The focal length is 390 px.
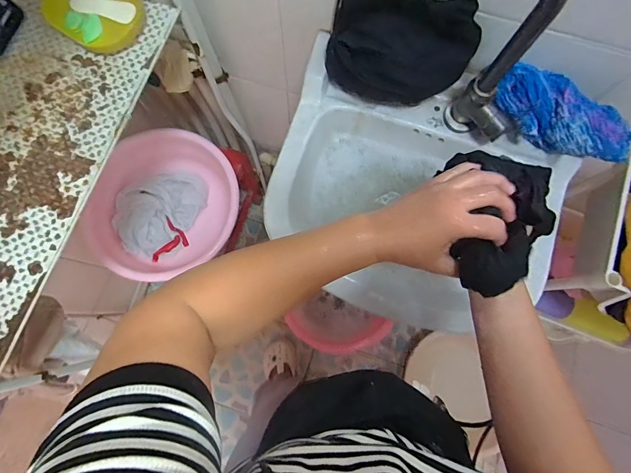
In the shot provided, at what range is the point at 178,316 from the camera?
282mm

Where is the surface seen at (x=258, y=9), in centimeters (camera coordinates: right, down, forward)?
(-10.0, -39.4, 64.1)

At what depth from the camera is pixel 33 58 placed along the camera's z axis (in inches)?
20.25

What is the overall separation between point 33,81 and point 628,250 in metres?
0.858

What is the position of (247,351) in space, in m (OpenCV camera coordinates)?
(-0.237, 0.397, 1.350)

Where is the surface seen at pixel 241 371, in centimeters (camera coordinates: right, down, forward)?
(-26.9, 48.3, 140.2)

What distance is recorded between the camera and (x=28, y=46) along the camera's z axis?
1.695 ft

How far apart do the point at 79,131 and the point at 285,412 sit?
1.473 ft

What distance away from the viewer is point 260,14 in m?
0.652

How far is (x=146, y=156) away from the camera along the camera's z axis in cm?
93.8

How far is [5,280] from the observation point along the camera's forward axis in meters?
0.456

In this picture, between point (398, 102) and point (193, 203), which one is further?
point (193, 203)

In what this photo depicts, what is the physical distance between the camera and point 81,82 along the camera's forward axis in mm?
508

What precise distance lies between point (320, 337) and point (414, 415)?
0.898 m

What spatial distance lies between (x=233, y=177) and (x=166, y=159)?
0.216 metres

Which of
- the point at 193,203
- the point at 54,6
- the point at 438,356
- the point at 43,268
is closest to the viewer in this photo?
the point at 43,268

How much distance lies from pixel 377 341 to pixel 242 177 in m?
0.741

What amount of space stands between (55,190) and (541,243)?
0.683 meters

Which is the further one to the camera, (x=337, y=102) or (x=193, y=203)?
(x=193, y=203)

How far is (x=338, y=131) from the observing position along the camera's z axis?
691 mm

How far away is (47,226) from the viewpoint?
465mm

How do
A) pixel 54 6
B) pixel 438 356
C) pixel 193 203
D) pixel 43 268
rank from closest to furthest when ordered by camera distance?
pixel 43 268 < pixel 54 6 < pixel 193 203 < pixel 438 356

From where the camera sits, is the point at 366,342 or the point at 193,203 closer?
the point at 193,203
